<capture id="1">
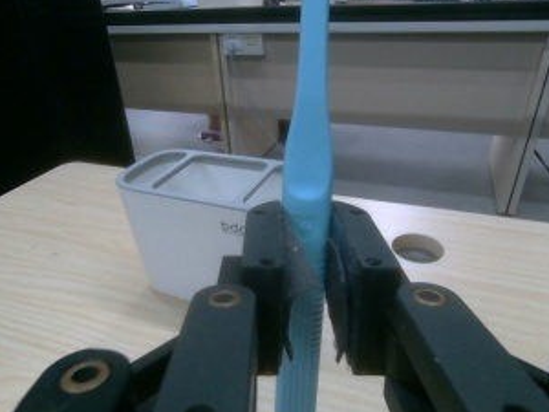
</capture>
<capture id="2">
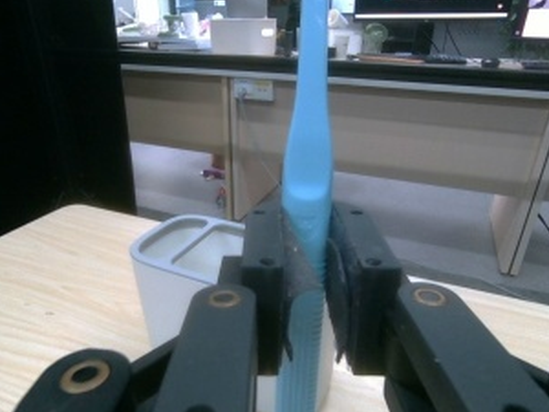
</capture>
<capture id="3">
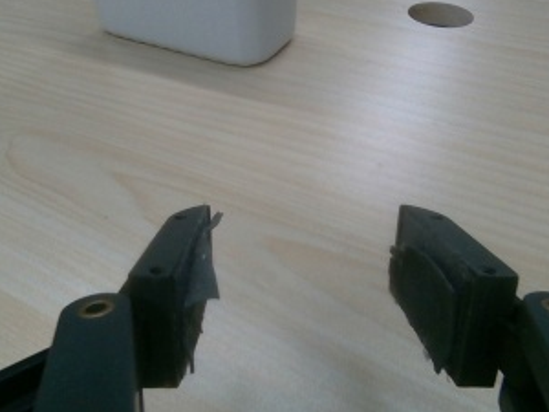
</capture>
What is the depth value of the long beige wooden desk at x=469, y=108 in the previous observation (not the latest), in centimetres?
135 cm.
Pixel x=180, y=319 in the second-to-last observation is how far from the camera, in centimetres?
28 cm.
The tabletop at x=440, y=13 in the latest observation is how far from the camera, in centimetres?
31 cm.
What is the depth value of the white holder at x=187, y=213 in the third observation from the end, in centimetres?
28 cm.
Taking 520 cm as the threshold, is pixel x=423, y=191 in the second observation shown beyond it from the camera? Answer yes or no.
No.
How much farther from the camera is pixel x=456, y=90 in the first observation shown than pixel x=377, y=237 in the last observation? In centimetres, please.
125 cm.
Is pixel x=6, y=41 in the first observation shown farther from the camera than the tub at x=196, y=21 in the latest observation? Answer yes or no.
Yes.
